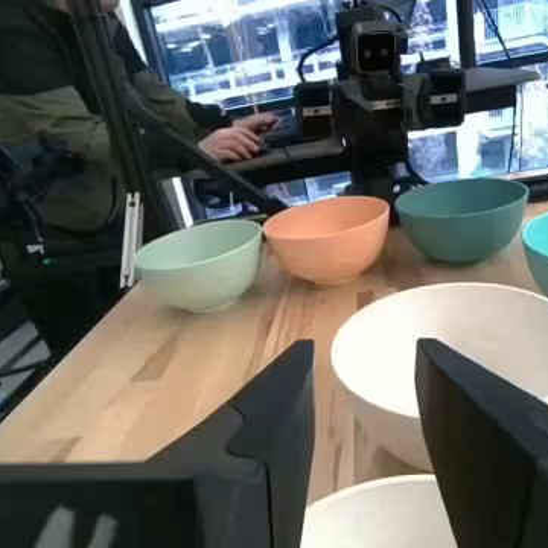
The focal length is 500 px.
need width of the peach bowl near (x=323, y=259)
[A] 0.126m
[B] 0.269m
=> A
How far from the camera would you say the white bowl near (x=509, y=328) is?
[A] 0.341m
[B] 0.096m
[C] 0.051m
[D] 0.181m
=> A
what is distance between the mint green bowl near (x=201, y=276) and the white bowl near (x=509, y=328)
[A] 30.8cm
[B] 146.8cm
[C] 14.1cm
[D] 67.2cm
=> A
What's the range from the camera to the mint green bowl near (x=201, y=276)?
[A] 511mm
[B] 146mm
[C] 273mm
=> A
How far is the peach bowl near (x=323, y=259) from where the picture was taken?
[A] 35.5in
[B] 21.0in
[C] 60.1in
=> B
